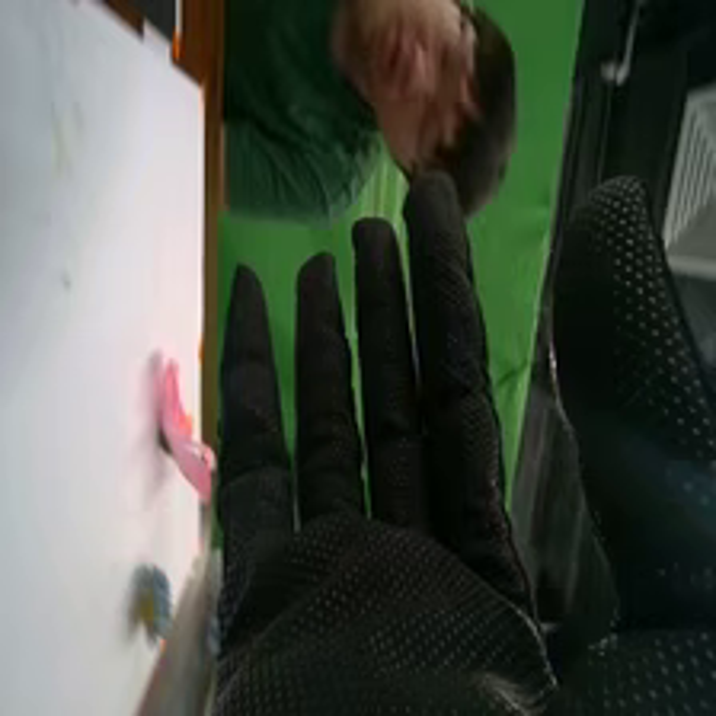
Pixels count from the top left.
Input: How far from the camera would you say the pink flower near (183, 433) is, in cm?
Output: Somewhere near 30.2 centimetres.
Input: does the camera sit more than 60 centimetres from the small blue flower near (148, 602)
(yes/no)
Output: no
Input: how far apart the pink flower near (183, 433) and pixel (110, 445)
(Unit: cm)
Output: Close to 6.9 centimetres.
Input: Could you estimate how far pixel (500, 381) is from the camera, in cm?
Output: Depth: 147.7 centimetres.
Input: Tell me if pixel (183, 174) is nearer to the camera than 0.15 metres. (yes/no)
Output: no
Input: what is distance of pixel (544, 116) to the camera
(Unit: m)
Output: Maybe 1.389 metres.
